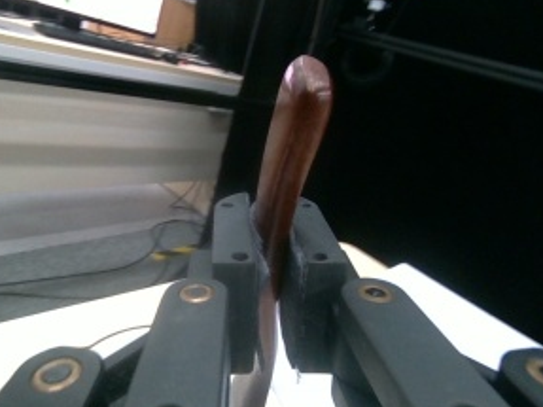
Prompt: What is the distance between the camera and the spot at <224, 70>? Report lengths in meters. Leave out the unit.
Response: 1.916

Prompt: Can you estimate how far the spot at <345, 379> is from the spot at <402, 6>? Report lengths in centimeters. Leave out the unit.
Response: 145.9

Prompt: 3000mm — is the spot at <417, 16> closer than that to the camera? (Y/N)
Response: Y

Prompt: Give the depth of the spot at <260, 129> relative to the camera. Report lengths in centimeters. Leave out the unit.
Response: 141.9

